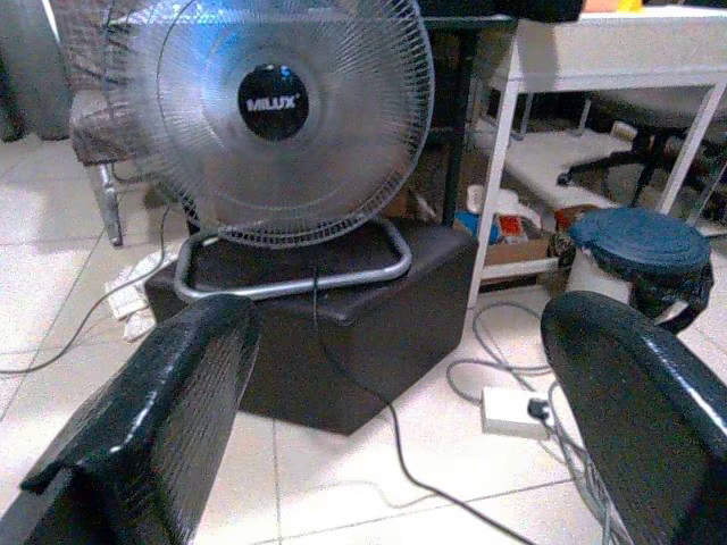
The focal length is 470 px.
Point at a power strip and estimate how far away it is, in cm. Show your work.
Location: (506, 417)
Opposite edges: (512, 435), (518, 389)
Size in pixels = √((518 − 512)² + (435 − 389)²) = 46 px
Real size ≈ 9.7 cm
Depth = focal length × real size / size in pixels = 470 × 9.7 / 46 = 99.1 cm
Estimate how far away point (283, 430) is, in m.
0.961
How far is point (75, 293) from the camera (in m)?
1.298
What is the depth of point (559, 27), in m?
0.941
